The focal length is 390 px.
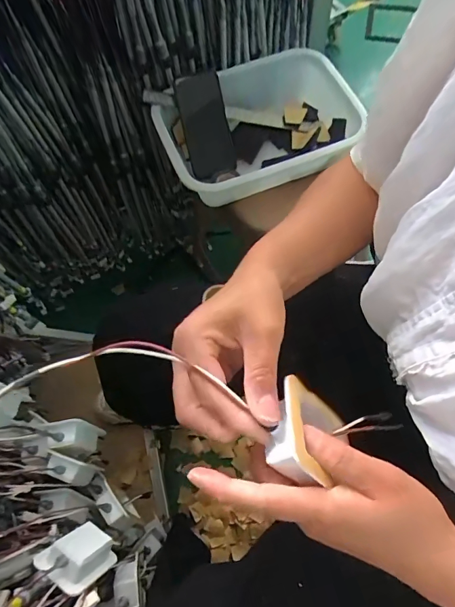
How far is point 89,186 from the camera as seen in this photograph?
2.837 feet

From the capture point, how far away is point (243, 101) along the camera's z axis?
76.8 cm

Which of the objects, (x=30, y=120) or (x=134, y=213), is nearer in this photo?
(x=30, y=120)

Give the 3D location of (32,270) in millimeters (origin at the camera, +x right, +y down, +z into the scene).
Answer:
(-472, -74, 963)

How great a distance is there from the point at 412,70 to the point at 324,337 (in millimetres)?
327

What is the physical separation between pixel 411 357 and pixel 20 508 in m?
0.496

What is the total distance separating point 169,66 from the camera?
0.702m

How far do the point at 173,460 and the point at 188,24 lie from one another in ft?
2.924

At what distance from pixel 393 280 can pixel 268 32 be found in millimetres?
655

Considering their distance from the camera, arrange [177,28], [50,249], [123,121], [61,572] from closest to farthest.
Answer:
[61,572] → [177,28] → [123,121] → [50,249]

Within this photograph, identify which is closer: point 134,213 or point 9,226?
point 9,226

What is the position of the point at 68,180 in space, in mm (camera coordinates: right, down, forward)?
(-316, -238, 811)

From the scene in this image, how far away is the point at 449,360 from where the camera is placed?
0.255 m

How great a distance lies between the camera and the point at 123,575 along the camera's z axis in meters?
0.453

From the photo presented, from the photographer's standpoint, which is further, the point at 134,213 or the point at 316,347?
the point at 134,213

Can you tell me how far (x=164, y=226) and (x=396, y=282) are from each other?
0.840 m

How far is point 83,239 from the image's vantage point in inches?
36.56

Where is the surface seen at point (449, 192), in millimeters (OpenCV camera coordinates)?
(131, -64, 240)

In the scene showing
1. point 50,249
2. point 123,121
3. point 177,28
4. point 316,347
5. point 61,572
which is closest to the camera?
point 61,572

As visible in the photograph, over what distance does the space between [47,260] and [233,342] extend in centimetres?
81.7

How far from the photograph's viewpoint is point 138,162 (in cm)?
88.1

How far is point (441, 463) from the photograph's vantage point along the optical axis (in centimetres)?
26.4

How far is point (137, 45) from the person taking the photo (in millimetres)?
719
